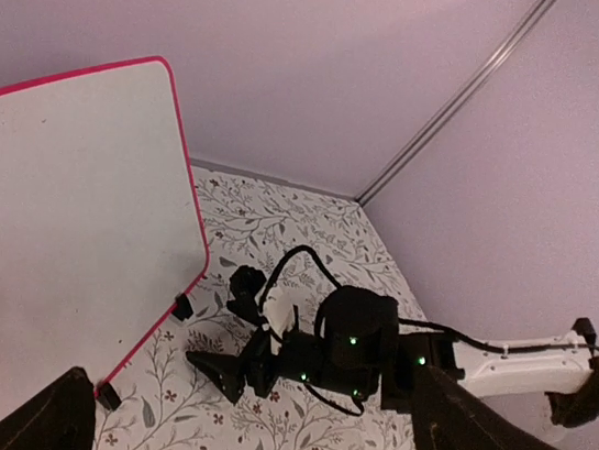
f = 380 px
[request] Work out how far the gripper fingertips are from the floral cloth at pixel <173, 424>. Measure in cm.
[reply] 32.3
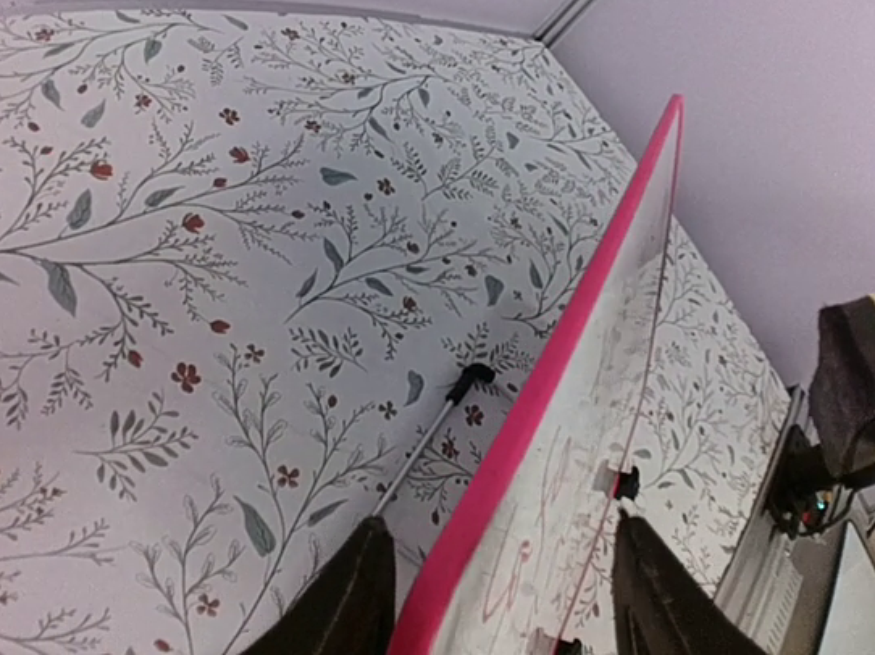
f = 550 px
[request] Work out how far the gripper fingertips are from the pink strip. Measure in cm.
[reply] 1.8
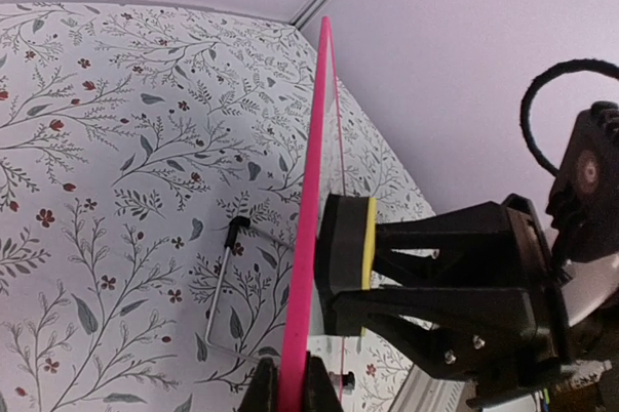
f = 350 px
[request] Work out how far the gripper fingertips are from the pink strip at pixel <296, 335>. Measure in cm.
[reply] 1.5
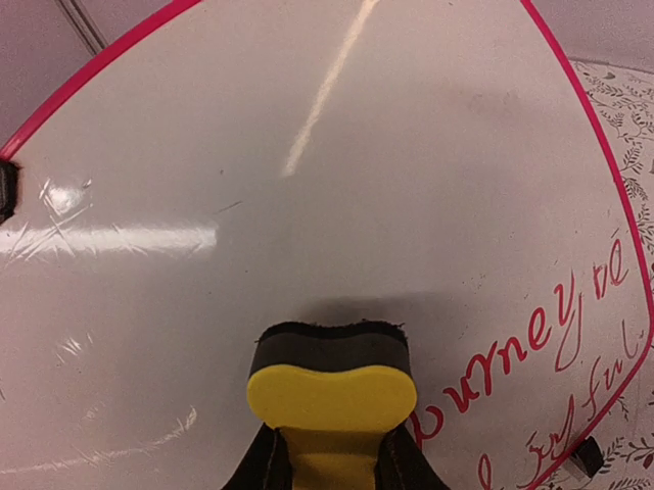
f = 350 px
[request] Work out how far the gripper fingertips are from the pink strip at pixel <153, 19>. Measure in cm.
[reply] 13.8
